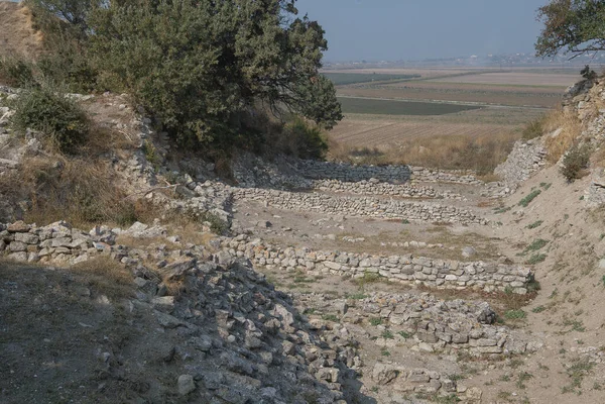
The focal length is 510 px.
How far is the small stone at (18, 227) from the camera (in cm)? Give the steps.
Edges: (7, 228), (30, 227)
Physical size: about 38.5 cm
Size in pixels = sqrt((30 - 7)^2 + (228 - 227)^2) = 23 px
Distance from the camera = focal length * physical size / size in pixels = 510 * 38.5 / 23 = 853.7 cm
